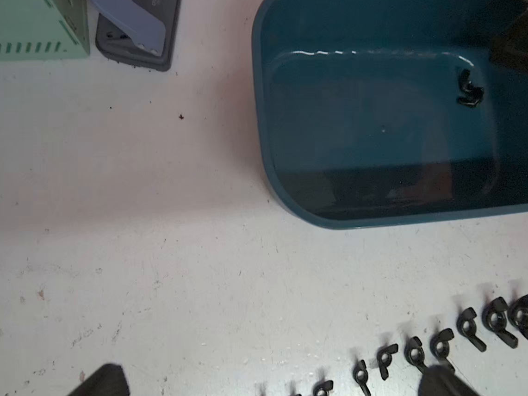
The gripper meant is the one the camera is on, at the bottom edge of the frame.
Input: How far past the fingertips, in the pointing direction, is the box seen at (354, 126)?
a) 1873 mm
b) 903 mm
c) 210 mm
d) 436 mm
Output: c
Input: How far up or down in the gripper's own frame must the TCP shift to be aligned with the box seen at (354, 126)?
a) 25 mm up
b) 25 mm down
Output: a
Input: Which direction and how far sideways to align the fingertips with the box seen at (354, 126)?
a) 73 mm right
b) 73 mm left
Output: a
